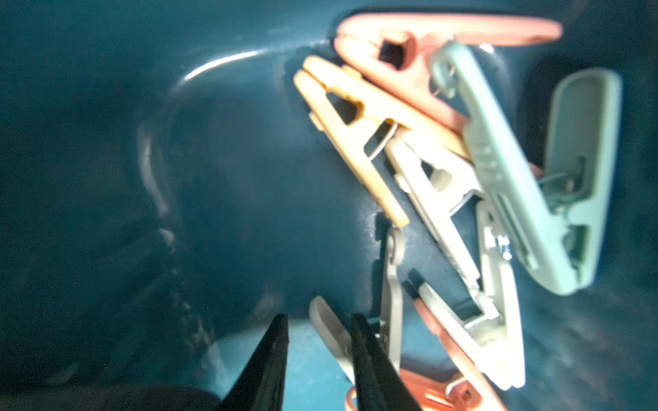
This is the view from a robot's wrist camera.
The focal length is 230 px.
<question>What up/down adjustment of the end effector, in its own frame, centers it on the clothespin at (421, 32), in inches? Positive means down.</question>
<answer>-3.9</answer>
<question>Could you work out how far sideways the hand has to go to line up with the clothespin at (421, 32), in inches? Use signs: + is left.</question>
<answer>-1.1</answer>
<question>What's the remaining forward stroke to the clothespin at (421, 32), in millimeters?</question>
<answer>14</answer>
